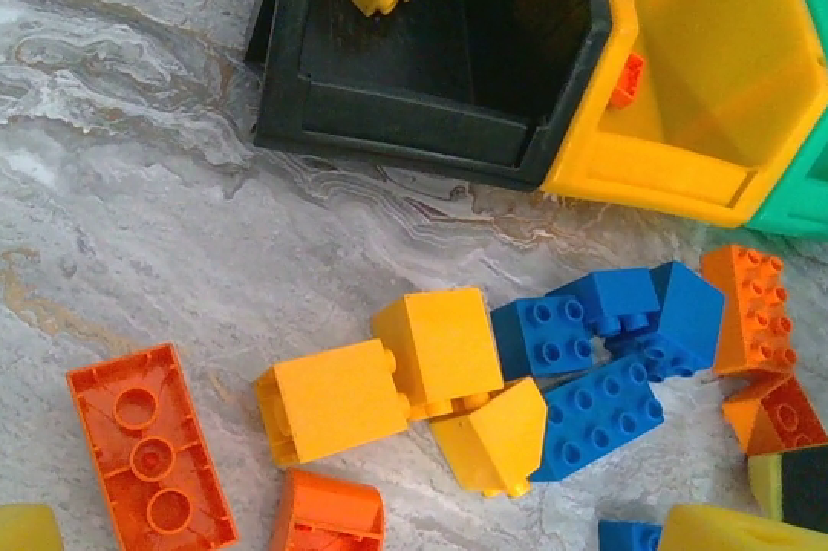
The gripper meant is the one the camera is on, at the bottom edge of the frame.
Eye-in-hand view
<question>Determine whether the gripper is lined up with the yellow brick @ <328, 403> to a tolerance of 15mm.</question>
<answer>no</answer>
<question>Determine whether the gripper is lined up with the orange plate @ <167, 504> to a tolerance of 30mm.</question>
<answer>no</answer>
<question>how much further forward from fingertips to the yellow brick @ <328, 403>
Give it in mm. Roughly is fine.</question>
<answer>around 90mm</answer>
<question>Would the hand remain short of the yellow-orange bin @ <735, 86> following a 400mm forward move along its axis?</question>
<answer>no</answer>
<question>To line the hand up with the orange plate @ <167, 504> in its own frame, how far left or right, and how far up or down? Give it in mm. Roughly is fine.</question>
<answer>56mm to the left and 56mm down</answer>
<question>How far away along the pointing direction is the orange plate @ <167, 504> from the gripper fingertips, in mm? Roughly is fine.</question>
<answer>around 67mm</answer>
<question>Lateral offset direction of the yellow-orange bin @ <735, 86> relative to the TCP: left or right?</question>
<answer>right</answer>
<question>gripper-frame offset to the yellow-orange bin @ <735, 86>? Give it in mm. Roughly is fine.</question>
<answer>183mm to the right, 47mm up and 242mm forward</answer>
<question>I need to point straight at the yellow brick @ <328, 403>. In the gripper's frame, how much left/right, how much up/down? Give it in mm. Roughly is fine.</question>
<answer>9mm to the left and 35mm down</answer>
